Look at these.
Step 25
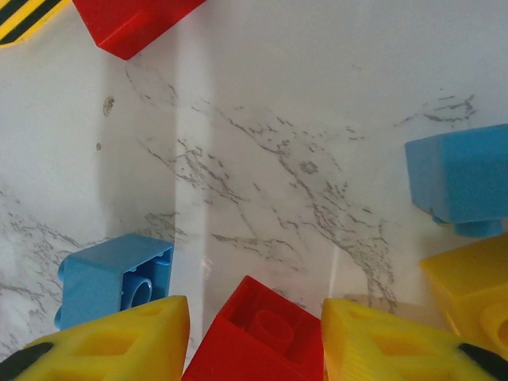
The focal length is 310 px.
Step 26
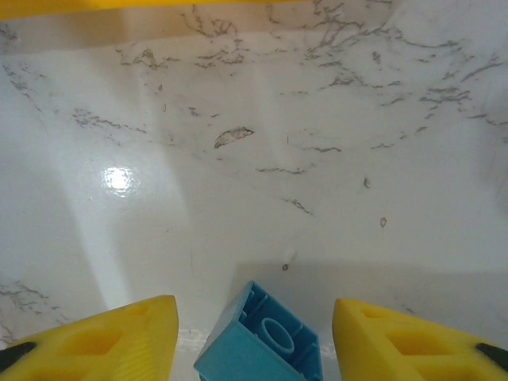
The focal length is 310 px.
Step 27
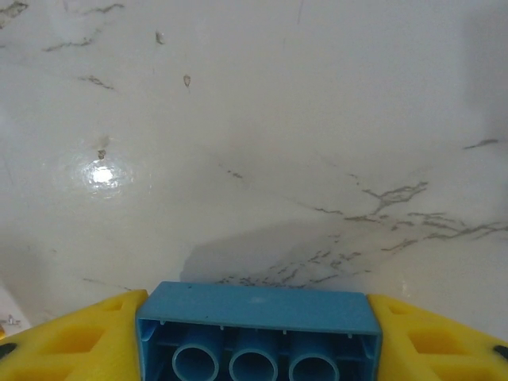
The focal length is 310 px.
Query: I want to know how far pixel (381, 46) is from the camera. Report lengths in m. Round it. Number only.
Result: 0.09
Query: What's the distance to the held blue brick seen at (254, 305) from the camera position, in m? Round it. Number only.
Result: 0.08
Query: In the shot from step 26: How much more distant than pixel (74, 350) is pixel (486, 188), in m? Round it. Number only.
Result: 0.03
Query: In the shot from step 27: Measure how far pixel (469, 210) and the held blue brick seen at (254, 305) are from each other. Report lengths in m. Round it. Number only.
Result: 0.07
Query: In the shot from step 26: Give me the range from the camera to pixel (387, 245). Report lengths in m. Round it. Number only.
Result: 0.11
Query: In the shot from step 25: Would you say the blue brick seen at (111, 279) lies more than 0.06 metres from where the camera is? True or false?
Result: true
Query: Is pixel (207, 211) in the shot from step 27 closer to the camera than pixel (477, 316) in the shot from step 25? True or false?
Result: false
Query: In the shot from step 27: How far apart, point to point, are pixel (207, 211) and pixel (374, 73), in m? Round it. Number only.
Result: 0.06
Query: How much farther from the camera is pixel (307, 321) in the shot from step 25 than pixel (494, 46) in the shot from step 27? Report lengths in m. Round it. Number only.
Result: 0.02
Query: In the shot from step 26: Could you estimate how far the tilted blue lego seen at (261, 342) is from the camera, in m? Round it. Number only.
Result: 0.08
